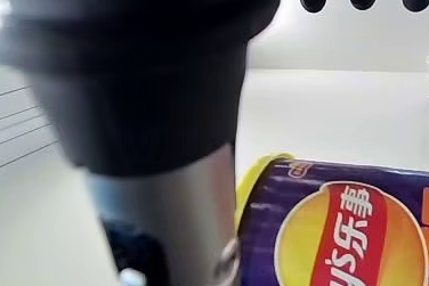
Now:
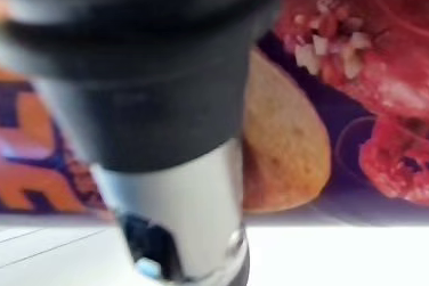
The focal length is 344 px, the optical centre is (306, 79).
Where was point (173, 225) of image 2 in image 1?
moved
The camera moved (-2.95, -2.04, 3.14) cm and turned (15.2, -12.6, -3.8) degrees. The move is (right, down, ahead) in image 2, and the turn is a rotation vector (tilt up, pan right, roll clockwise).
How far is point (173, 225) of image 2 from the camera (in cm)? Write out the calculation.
In image 1: it moved, so can't triangulate
Depth by eye ≈ 6.6 cm
